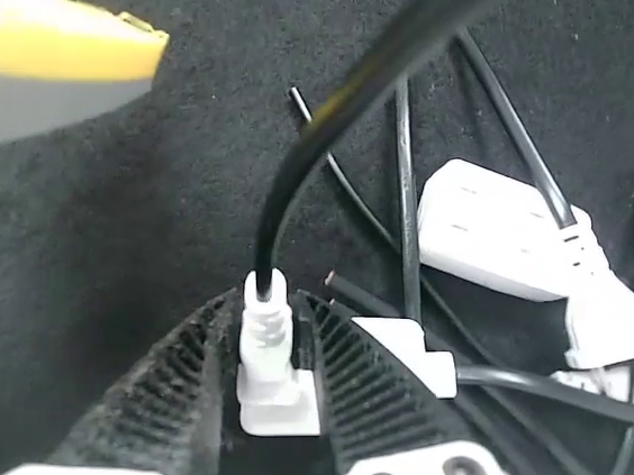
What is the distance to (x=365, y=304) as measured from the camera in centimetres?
15.4

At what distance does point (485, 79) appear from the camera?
0.581 ft

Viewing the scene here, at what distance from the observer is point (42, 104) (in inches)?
2.85

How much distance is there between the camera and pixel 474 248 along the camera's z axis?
0.480 ft

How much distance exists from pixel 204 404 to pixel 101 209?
0.088m

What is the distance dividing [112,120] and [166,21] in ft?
0.128

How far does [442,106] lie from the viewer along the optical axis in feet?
0.573

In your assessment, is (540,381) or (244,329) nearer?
(244,329)

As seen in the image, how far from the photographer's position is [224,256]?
15.6cm

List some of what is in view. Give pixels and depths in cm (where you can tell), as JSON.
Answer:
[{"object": "white outlet socket", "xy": [483, 221], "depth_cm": 14.8}, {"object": "black cord", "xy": [322, 148]}, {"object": "small white plug", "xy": [269, 367], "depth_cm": 12.1}]

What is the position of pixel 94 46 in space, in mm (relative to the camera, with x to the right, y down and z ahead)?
(-34, -29, 78)

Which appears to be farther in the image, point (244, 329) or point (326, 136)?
point (244, 329)

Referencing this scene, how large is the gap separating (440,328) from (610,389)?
50 millimetres

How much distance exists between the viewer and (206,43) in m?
0.171

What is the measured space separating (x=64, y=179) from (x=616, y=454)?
18.9 cm

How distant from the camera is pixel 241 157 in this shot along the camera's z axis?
0.164 metres

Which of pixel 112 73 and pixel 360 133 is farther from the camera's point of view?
pixel 360 133

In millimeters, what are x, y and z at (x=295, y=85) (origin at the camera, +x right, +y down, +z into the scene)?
(-7, -51, 171)
